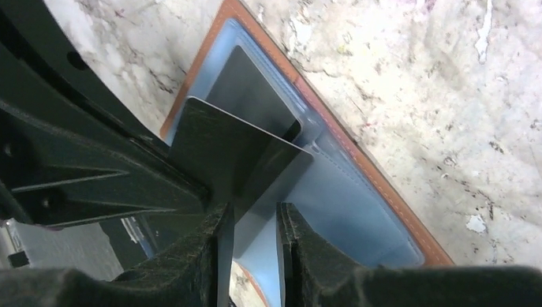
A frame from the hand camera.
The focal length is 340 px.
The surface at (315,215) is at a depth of 6.1 inches.
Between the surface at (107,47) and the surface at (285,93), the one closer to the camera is the surface at (285,93).
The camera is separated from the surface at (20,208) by 5.7 inches.
